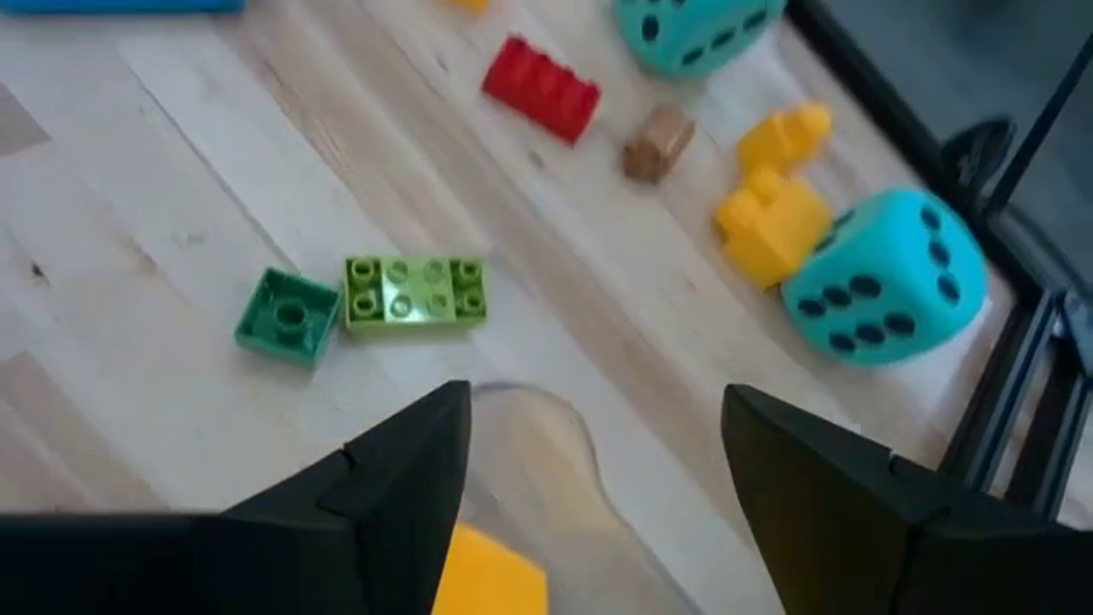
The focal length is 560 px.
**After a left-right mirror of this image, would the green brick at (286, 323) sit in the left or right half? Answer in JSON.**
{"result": "right"}

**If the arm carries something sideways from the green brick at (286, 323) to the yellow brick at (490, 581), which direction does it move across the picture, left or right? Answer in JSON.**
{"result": "right"}

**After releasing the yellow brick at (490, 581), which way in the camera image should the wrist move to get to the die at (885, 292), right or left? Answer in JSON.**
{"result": "right"}

